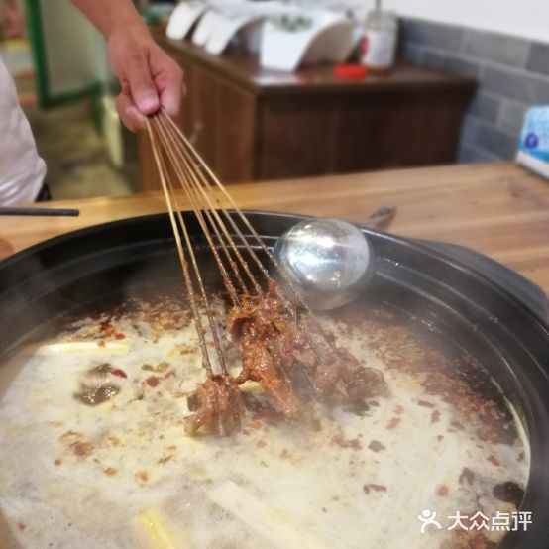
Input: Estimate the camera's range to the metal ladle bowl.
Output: 842 mm
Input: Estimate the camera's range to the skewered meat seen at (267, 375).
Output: 756 mm
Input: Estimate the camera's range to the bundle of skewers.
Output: 821 mm
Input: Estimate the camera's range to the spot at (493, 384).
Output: 796 mm
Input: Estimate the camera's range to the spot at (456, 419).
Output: 767 mm
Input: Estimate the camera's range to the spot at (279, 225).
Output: 916 mm
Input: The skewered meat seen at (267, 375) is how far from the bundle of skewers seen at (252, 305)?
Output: 87 mm
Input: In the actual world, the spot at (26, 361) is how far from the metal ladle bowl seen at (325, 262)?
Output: 284 mm
